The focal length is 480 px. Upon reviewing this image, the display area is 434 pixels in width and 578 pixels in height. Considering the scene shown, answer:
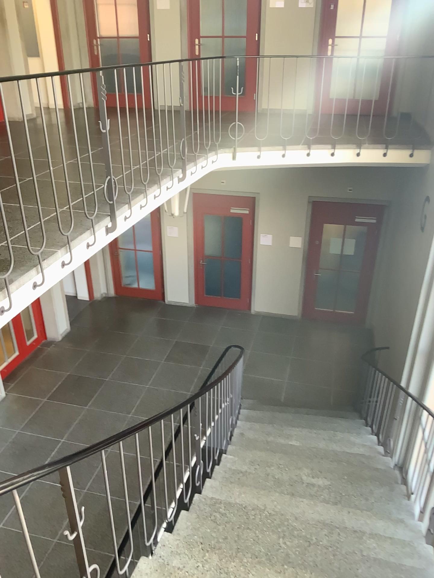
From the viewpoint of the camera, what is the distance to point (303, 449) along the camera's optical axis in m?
4.89

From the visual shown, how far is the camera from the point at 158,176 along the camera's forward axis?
398cm

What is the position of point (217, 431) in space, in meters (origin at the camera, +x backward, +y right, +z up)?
(-4.60, -0.01, -1.38)

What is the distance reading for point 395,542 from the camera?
10.4 feet

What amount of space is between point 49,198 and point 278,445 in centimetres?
351

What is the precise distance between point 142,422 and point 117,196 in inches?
67.6

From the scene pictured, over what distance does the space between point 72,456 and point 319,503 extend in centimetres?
244

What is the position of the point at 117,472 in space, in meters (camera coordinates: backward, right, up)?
(-2.16, -0.45, -0.83)

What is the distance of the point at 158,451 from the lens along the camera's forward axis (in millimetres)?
2668

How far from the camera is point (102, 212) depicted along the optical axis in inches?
130

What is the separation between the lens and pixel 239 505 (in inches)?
136

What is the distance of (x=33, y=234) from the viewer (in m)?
2.64

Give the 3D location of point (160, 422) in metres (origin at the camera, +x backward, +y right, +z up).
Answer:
(-2.64, -0.31, -0.74)

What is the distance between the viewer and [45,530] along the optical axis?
5.74 ft

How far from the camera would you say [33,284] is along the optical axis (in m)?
2.56

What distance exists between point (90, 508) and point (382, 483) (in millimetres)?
3079
